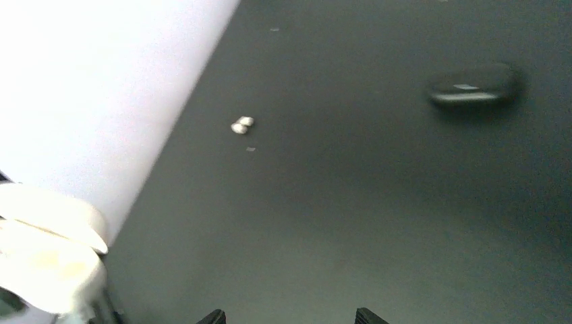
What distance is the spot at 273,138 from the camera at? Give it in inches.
Roughly 15 in from the viewpoint.
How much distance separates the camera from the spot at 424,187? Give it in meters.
Around 0.24 m.
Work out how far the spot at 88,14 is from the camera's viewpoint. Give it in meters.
It's roughly 0.51 m from the lens.
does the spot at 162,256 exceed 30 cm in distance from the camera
Yes
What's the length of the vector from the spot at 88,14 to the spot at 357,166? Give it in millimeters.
approx 544 mm
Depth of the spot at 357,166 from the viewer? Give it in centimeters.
Roughly 29 cm.
